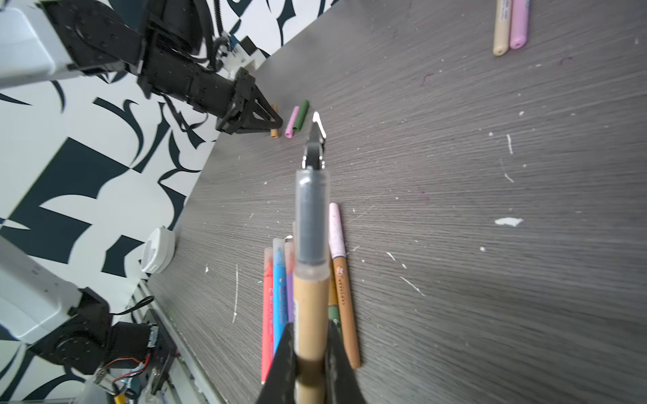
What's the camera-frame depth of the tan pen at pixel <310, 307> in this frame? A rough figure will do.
About 7 cm from the camera.
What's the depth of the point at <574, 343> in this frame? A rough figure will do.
About 11 cm from the camera.
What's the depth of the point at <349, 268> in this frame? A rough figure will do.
About 21 cm from the camera.
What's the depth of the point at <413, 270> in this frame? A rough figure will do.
About 17 cm from the camera.
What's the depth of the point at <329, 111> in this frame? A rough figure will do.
About 34 cm from the camera.
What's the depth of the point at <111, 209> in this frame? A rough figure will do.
About 61 cm from the camera.
